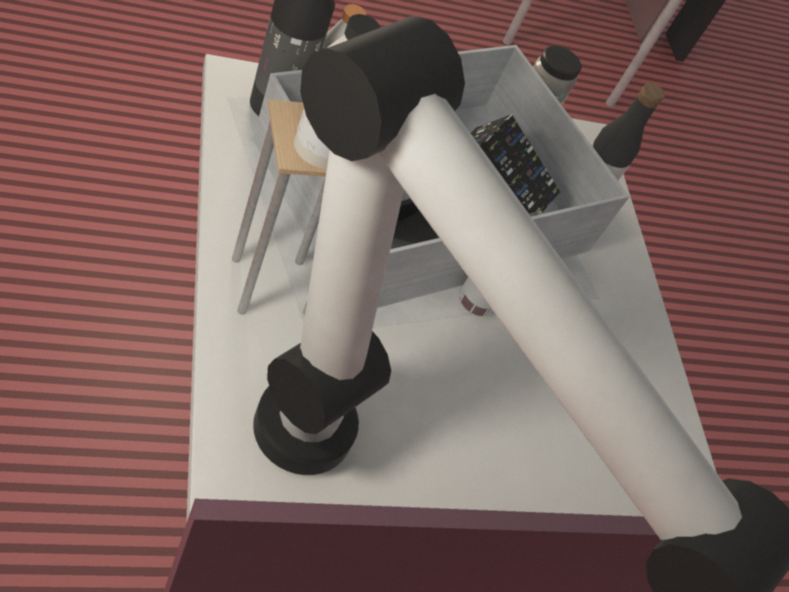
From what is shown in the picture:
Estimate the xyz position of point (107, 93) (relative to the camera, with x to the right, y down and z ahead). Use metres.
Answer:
(-0.717, -0.505, 2.388)

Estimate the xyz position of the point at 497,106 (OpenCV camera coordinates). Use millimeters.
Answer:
(158, -291, 1469)

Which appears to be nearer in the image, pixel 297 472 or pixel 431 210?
pixel 431 210

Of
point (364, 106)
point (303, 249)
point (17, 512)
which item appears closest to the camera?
point (364, 106)

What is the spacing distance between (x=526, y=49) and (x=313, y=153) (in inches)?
89.23

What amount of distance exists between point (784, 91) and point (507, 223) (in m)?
3.034

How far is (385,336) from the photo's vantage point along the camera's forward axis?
46.19 inches

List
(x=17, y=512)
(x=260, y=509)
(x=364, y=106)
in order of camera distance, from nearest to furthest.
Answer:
(x=364, y=106), (x=260, y=509), (x=17, y=512)

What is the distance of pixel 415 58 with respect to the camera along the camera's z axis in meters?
0.700

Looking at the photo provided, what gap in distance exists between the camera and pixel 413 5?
2.999 m

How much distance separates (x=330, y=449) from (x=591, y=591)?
0.363 m

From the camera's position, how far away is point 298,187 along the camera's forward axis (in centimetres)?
121.3

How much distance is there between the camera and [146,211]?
2209 mm

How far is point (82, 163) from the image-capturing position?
223.6 cm

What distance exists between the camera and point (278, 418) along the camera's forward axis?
1.021m

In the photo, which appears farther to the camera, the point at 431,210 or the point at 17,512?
the point at 17,512

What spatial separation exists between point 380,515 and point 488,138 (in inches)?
21.77

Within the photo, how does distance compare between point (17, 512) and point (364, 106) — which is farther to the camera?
point (17, 512)

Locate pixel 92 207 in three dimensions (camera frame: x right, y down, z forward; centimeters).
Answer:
(-68.4, -20.0, 217.0)

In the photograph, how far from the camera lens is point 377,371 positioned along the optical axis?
95.9cm

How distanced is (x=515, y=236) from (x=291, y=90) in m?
0.624

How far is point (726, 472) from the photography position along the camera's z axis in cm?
227.8
